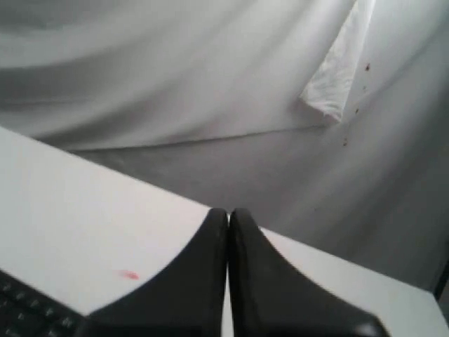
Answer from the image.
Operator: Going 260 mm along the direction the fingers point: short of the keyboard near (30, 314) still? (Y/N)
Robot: N
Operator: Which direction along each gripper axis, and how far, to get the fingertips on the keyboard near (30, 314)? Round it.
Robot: Left: 18 cm, down: 18 cm and forward: 16 cm
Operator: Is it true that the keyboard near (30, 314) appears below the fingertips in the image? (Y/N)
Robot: Y
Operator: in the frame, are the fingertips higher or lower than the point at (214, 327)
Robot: Higher
